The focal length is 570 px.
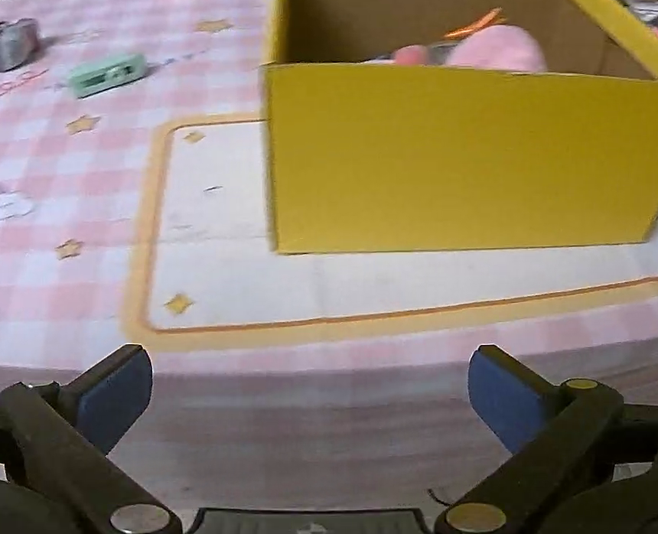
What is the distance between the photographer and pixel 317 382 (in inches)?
10.94

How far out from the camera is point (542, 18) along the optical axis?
0.431m

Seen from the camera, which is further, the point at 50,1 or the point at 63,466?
the point at 50,1

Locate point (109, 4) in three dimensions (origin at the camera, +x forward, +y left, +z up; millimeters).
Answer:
(597, 262, 310)

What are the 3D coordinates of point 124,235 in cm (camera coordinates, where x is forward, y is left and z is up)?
(33.1, 12.4, 1.8)

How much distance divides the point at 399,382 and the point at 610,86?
0.183 metres

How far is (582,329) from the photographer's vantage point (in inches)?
11.54

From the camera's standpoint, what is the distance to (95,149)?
1.285 ft

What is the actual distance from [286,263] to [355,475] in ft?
0.443

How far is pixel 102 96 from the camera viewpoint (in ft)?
1.457

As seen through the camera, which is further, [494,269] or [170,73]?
[170,73]

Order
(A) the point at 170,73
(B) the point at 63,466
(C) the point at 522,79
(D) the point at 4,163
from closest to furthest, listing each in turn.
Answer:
(B) the point at 63,466 → (C) the point at 522,79 → (D) the point at 4,163 → (A) the point at 170,73

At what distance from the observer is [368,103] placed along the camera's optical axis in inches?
9.95

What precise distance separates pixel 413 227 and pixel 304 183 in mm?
68

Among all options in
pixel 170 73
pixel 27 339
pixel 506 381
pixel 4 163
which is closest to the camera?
pixel 506 381

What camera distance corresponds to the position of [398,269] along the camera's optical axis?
1.048 ft

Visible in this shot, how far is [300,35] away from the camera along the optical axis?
436 millimetres

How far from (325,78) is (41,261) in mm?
202

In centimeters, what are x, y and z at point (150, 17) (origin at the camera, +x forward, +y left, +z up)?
(56.8, 19.7, 27.4)

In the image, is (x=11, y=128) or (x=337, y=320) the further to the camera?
(x=11, y=128)

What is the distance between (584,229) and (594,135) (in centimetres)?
7.1

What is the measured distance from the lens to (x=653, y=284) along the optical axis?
31.5 centimetres

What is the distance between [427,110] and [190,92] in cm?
26.0
